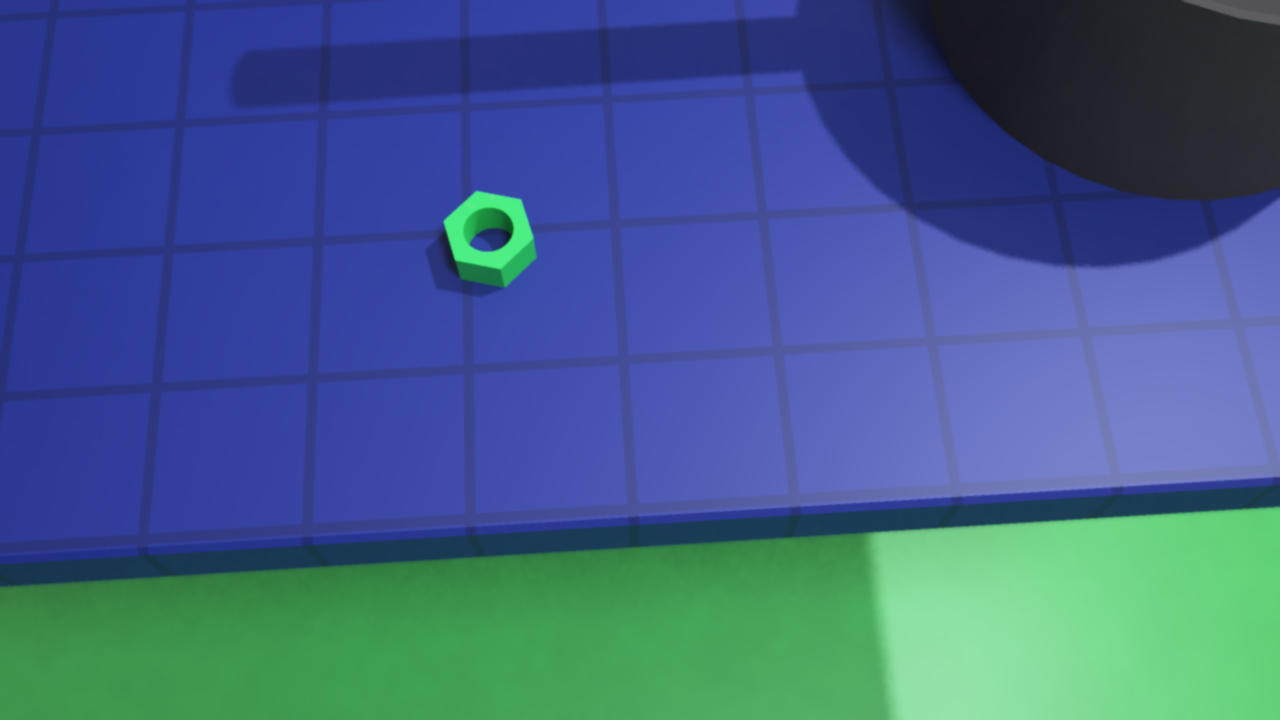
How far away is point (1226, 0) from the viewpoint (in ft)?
1.530

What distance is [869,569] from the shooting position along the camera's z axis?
110.8 cm

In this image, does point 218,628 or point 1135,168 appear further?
point 218,628

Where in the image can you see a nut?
[484,218]

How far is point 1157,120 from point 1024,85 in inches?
1.72

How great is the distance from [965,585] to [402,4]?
790 millimetres

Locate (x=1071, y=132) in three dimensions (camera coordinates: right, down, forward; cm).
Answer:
(14.0, -7.4, 42.6)

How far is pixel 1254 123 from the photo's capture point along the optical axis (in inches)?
15.54

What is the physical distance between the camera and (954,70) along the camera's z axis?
459 millimetres

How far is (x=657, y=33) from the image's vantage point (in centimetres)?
46.7

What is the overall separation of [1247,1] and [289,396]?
0.357m

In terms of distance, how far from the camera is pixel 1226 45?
1.191 feet

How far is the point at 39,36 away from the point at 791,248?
277 millimetres

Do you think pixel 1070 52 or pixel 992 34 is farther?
pixel 992 34

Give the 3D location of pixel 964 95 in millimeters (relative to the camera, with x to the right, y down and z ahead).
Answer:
(112, -92, 456)

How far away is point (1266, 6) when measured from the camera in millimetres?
465

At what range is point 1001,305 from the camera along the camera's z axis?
1.392 feet

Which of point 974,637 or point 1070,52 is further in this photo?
point 974,637
